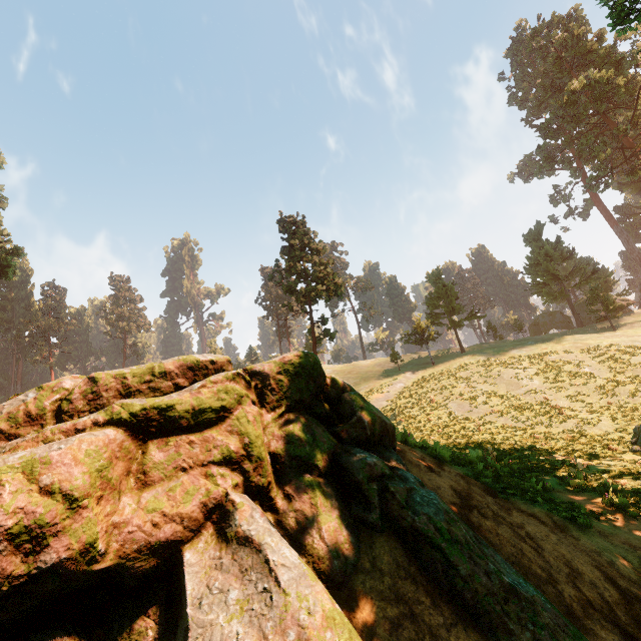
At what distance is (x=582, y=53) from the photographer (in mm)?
46906

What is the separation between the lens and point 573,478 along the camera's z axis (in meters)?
11.0

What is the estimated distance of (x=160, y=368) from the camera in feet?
19.4

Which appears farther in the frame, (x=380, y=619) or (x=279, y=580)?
(x=380, y=619)

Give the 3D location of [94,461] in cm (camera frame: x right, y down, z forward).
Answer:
(-292, 182, 415)

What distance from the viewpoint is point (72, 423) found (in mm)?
4574

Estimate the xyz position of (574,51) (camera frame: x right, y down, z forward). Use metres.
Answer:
(37.23, -39.44, 47.00)

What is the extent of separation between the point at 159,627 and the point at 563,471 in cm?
1385

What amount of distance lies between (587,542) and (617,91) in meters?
58.2

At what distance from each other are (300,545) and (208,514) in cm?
151

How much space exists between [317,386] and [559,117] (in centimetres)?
6199

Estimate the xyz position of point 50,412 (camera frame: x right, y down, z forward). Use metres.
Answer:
(-4.37, 1.48, 5.18)

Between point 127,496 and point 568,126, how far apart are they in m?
63.3

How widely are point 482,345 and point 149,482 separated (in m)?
54.5

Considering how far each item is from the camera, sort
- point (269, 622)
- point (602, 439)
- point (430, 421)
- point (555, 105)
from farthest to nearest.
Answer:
point (555, 105), point (430, 421), point (602, 439), point (269, 622)

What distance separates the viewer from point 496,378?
96.6ft

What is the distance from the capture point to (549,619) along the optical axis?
4469 millimetres

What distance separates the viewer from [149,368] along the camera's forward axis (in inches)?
231

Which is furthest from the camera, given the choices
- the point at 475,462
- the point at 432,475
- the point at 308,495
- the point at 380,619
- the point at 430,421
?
the point at 430,421

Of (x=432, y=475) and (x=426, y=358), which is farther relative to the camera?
(x=426, y=358)

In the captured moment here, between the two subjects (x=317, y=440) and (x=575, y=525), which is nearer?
(x=317, y=440)

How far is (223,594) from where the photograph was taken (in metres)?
3.78

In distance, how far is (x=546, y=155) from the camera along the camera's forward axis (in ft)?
166
